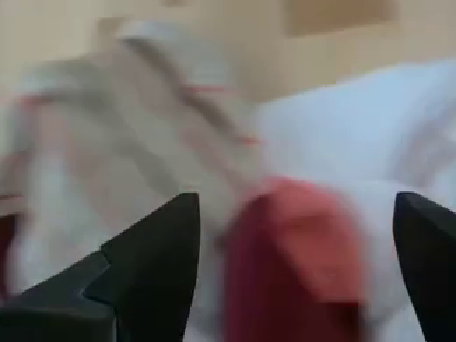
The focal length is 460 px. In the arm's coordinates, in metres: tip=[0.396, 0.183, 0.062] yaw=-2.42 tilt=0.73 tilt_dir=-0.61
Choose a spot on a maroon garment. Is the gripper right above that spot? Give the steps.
Maroon garment: pixel (287, 238)
Where the gripper would land: (311, 235)
Gap right in the picture ≈ -0.008 m
Gap up in the picture ≈ -0.001 m
Picture right, in the arm's axes = (cos(yaw), sin(yaw)) = (cos(-2.42), sin(-2.42)) = (-0.751, -0.661)
Picture up, in the arm's axes = (-sin(yaw), cos(yaw)) = (0.661, -0.751)
Move = gap right * picture right + gap up * picture up = -0.008 * (-0.751, -0.661) + (-0.001) * (0.661, -0.751) = (0.005, 0.006) m
New position = tip + move = (0.396, 0.183) + (0.005, 0.006) = (0.401, 0.189) m
Length of the move = sqrt(0.005^2 + 0.006^2) = 0.008 m
Lined up (within 0.02 m)? 0.008 < 0.02, so yes
